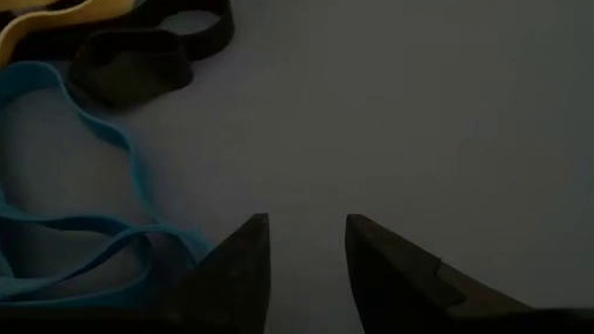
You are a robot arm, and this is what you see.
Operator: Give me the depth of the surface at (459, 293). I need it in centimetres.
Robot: 6.5 centimetres
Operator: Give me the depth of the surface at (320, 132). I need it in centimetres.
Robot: 16.4 centimetres
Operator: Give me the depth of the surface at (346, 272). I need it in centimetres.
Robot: 13.7 centimetres
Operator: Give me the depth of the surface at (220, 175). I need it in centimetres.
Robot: 15.5 centimetres
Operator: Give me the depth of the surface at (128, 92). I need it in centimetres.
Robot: 16.9 centimetres
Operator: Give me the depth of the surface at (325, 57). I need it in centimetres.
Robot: 18.4 centimetres
